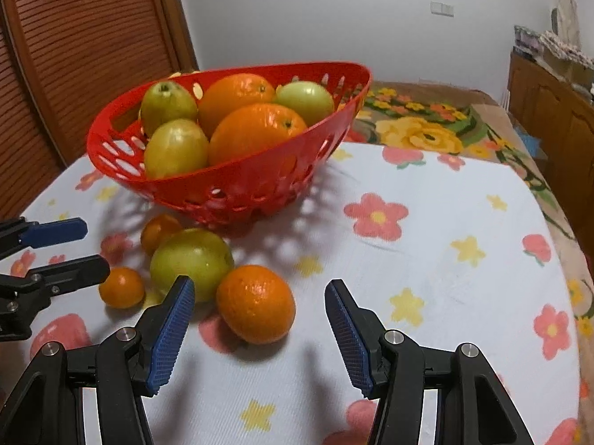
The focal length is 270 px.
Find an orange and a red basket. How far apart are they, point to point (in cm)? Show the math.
Orange: at (255, 302), depth: about 13.0 cm
Red basket: at (243, 190), depth: about 15.7 cm
Offset in the image plane: about 5.7 cm
Depth offset = 15.7 - 13.0 = 2.7 cm
Distance = sqrt(offset in the image plane^2 + depth offset^2) = sqrt(5.7^2 + 2.7^2) = 6.3 cm
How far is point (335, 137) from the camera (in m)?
0.155
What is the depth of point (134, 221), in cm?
25.7
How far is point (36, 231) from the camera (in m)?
0.162
